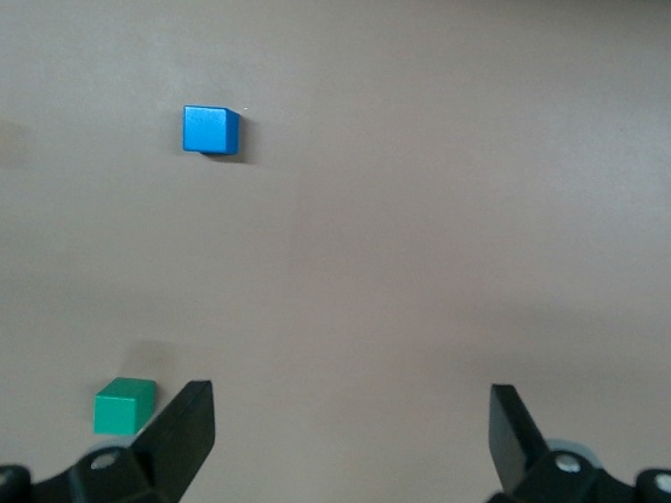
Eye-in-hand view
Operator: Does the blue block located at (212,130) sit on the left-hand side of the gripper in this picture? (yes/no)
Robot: yes
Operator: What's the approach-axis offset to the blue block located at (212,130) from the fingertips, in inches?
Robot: 14.8
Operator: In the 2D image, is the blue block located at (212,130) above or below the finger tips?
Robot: above
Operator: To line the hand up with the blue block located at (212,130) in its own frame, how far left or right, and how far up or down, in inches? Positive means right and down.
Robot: -7.1, -4.8
